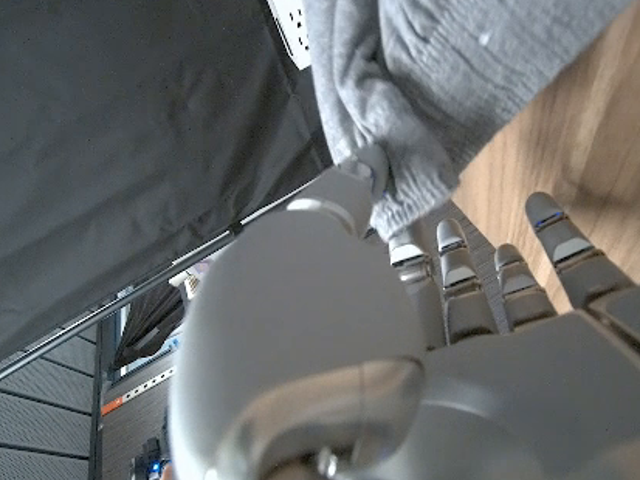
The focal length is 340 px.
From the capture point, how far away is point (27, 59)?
0.482 m

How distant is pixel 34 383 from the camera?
1.498 m

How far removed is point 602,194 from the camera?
0.151 metres

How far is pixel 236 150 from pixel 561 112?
1.774 feet

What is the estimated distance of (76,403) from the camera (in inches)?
62.69

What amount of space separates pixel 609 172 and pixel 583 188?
0.064 ft

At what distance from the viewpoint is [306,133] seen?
645 mm

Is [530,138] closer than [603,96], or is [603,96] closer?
[603,96]

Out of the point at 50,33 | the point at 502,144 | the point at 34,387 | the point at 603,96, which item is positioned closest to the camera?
the point at 603,96

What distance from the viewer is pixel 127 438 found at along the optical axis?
152.5cm

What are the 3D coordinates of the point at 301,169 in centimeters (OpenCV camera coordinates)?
(-3.0, -12.3, 68.2)

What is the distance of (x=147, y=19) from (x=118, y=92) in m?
0.098

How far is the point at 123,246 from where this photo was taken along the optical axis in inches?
25.76

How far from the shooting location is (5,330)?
2.166ft

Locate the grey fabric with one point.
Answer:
(416, 72)

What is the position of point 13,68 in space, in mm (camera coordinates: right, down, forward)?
(-358, -185, 483)

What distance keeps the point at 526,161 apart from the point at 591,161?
5.0cm

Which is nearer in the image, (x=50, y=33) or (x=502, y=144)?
(x=502, y=144)
